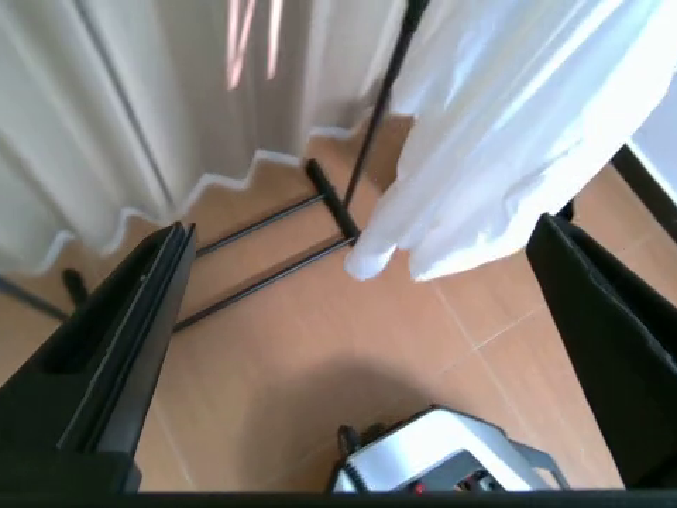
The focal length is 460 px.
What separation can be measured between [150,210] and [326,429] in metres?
0.751

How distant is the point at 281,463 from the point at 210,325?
406mm

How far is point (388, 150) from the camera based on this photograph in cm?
153.2

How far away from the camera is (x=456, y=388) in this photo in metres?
1.284

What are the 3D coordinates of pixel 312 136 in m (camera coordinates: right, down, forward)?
(-0.088, -0.388, 1.516)

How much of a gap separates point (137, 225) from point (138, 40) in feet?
2.151

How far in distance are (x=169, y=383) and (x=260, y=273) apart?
0.379m

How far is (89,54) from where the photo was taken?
2.293 ft

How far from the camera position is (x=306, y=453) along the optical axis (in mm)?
1176

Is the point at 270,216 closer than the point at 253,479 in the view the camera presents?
No

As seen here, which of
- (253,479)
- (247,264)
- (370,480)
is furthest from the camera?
(247,264)

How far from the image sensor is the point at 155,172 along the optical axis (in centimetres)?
108.4

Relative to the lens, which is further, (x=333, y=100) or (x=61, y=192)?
(x=333, y=100)

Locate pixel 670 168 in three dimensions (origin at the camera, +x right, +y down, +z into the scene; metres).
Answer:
(1.068, -0.275, 1.496)

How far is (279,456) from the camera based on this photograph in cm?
116.5

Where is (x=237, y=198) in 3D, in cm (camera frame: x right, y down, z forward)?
(-30.9, -17.0, 140.0)

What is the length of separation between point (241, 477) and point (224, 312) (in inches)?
16.74

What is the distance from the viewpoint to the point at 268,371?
4.046 ft

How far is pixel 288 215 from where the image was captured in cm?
139.2

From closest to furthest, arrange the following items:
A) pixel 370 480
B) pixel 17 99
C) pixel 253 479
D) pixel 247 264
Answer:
pixel 17 99
pixel 370 480
pixel 253 479
pixel 247 264

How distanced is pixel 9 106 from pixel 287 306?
795 mm

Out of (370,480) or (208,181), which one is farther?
(208,181)

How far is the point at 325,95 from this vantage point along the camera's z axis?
4.433 ft
